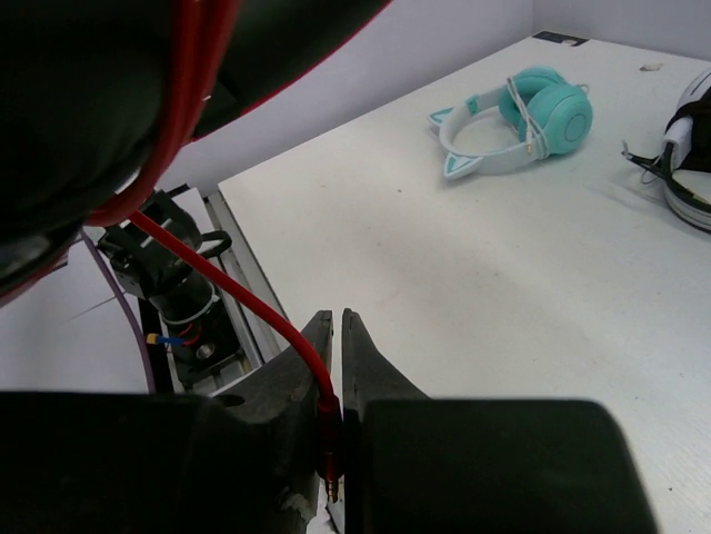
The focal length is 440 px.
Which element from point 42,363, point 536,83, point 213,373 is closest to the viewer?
point 213,373

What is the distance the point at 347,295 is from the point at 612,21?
671mm

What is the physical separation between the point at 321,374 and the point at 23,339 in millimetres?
626

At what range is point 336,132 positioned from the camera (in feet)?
2.45

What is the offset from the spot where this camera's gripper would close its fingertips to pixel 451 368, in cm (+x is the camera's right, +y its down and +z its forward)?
(8.9, 6.6, 22.7)

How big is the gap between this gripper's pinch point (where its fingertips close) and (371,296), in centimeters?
31.1

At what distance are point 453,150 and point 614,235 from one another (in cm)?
22.3

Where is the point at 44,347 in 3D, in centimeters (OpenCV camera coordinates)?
(-38.5, 9.2, 53.3)

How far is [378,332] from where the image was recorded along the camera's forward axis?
42.4cm

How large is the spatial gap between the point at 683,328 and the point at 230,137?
0.66m

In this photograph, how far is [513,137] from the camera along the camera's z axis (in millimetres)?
601

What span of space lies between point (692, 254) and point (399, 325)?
0.28 m

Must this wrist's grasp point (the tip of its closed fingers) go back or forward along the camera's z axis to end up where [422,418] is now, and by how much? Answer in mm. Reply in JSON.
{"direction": "back", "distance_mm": 117}

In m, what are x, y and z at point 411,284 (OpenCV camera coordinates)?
(0.058, 0.011, 0.457)

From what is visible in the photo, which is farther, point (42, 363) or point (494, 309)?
point (42, 363)

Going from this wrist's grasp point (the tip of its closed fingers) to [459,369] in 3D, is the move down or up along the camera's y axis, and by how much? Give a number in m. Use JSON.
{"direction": "down", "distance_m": 0.066}

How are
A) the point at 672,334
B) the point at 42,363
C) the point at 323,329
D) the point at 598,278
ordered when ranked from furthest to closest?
1. the point at 42,363
2. the point at 598,278
3. the point at 672,334
4. the point at 323,329

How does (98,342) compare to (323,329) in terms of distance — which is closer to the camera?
(323,329)

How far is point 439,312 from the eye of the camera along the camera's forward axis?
0.42m

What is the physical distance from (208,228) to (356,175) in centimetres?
22.7

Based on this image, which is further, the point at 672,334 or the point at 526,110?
the point at 526,110

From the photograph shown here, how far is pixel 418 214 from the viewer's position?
537 millimetres

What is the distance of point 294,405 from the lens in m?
0.07

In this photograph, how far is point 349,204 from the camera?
58.7 cm

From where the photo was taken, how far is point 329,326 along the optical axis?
134 mm

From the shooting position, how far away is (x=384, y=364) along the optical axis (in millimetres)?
97

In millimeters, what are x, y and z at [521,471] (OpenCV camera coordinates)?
(12, 14, 30)
